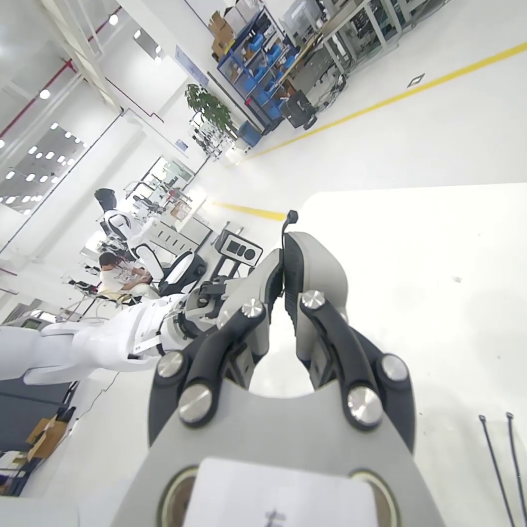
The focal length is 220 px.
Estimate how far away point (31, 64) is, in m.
4.230
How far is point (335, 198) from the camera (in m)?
0.666
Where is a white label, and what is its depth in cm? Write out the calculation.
Pixel: (233, 493)
Opposite edges: (192, 492), (372, 492)
Size in the image = 372 - 192 = 180 px
Real size ≈ 3.6 cm
Depth = focal length × real size / size in the image = 220 × 3.6 / 180 = 4.4 cm
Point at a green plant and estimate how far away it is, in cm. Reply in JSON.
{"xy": [199, 99], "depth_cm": 471.1}
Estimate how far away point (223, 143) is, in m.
5.566
